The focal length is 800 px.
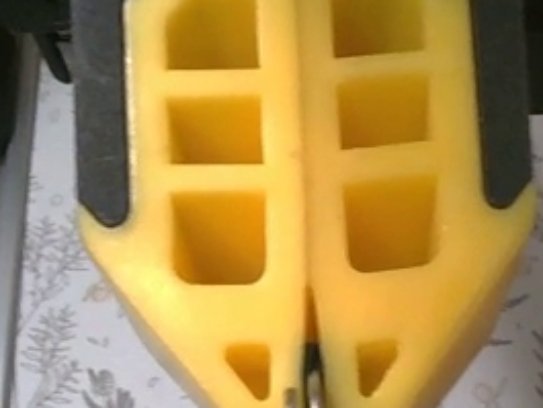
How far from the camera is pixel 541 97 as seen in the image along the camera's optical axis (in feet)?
0.492

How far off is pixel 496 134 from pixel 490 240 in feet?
0.040

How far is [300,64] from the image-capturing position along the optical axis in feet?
0.306

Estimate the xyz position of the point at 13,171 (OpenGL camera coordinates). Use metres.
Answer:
(-0.132, 0.016, -0.427)

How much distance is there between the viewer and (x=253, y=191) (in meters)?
0.090

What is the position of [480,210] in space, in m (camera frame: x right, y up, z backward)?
(0.023, -0.001, -0.088)

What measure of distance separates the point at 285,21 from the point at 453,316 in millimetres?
39

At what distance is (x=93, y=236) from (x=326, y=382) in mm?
30

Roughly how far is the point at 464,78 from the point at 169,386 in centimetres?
28.0

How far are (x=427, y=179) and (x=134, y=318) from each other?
0.038 metres

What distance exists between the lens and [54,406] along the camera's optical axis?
34.2 cm

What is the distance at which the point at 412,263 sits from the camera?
0.100 meters

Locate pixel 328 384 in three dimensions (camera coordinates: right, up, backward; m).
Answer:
(0.006, -0.020, -0.086)

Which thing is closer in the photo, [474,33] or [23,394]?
[474,33]

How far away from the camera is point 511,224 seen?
8.8cm

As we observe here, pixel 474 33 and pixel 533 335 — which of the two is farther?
pixel 533 335

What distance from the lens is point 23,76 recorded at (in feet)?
1.543

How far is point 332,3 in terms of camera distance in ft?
0.315

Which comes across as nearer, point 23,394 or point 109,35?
point 109,35

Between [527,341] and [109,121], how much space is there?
308 mm

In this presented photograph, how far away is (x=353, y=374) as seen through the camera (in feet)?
0.282
